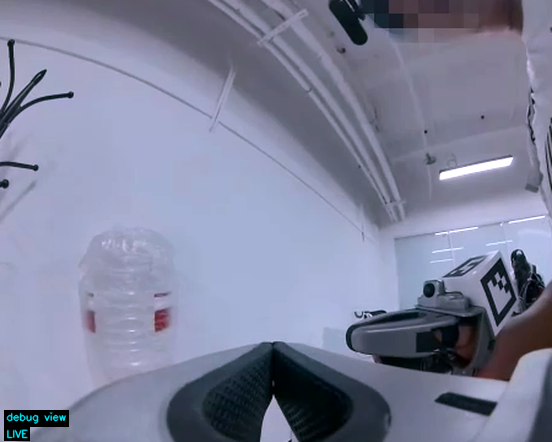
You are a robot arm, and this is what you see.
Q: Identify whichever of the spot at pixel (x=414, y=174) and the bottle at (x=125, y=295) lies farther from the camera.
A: The spot at pixel (x=414, y=174)
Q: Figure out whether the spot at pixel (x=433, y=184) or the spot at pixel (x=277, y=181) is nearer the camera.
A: The spot at pixel (x=277, y=181)
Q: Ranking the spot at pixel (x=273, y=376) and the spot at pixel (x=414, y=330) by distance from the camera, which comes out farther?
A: The spot at pixel (x=414, y=330)
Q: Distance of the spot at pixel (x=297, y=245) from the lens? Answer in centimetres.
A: 137.0 centimeters
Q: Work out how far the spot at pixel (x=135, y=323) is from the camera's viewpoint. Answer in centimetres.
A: 33.5 centimeters
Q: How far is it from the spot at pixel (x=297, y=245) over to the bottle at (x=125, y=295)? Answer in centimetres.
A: 115.6 centimeters
